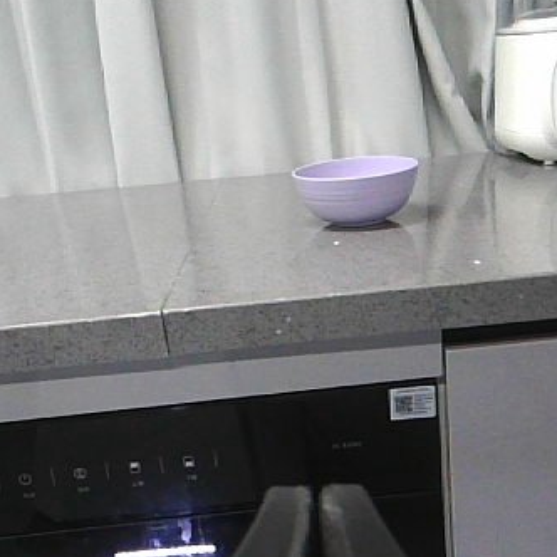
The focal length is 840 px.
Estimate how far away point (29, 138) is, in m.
1.27
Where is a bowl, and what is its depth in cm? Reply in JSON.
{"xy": [358, 190], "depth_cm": 83.8}
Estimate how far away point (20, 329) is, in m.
0.68
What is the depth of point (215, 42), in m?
1.24
